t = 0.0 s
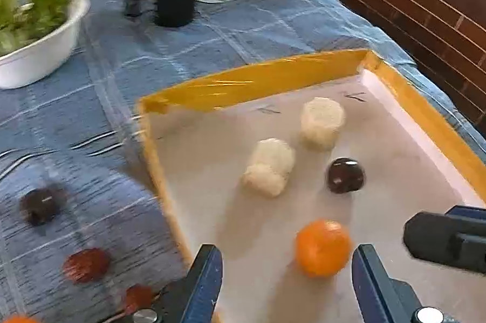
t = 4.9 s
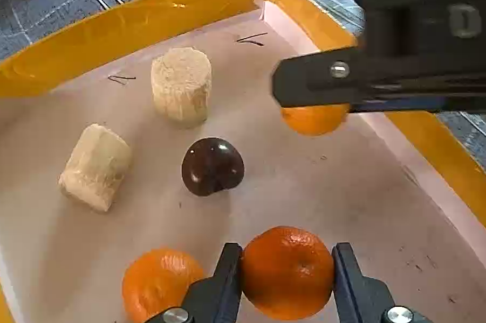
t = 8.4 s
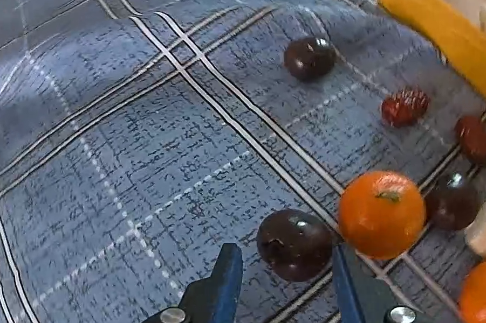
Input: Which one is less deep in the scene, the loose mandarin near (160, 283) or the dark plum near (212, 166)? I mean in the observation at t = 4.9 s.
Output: loose mandarin
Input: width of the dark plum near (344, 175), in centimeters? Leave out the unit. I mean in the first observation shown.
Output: 3.0
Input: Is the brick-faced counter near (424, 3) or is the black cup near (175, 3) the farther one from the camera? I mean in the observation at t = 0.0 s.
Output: brick-faced counter
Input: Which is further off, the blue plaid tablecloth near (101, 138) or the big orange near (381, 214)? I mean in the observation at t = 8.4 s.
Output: blue plaid tablecloth
